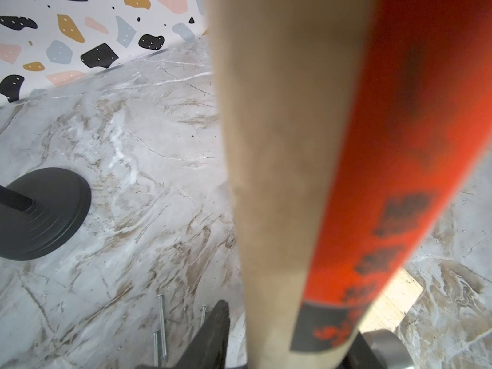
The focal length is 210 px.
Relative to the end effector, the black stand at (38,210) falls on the left.
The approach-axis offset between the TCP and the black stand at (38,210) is 0.151 meters.
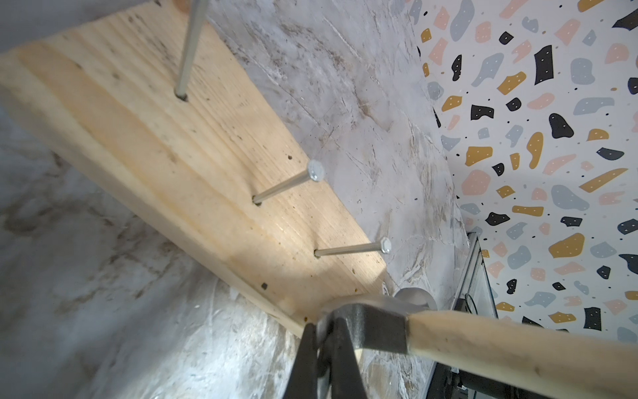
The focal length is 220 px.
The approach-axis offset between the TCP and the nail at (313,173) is 0.009 meters.
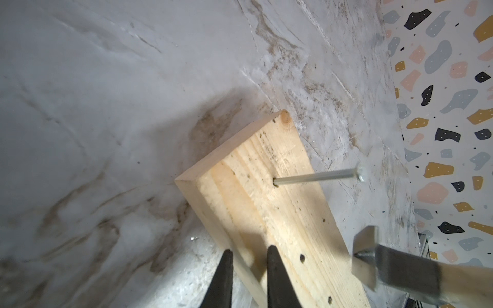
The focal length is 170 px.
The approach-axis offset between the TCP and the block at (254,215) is 0.007 meters.
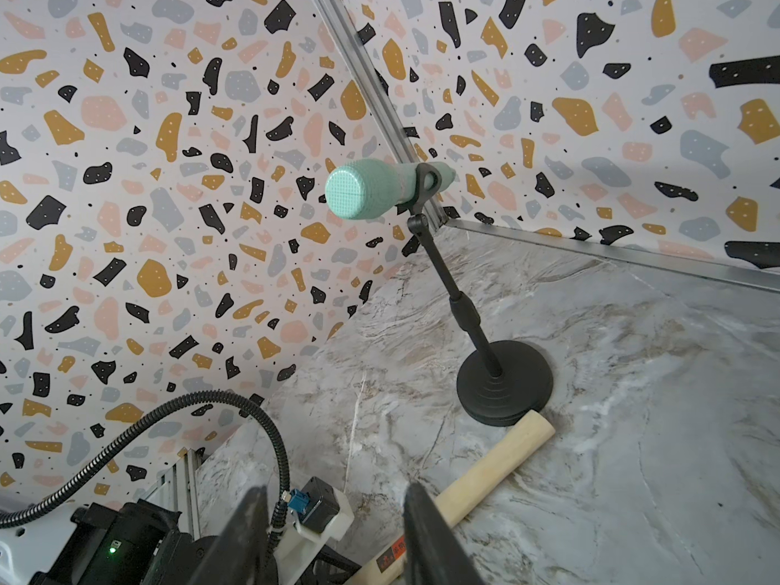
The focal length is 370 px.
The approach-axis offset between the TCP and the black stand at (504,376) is 0.313 meters.
